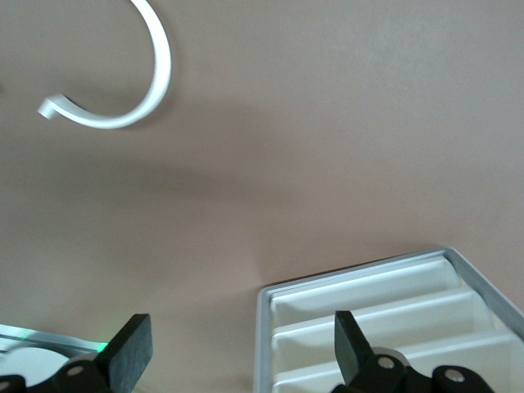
Could you work out the full three-part move from my fingertips to the curved white plastic strip @ (55, 106) (mm)? Number only. Use signs: + is right and up and forward.
-231, 153, 212
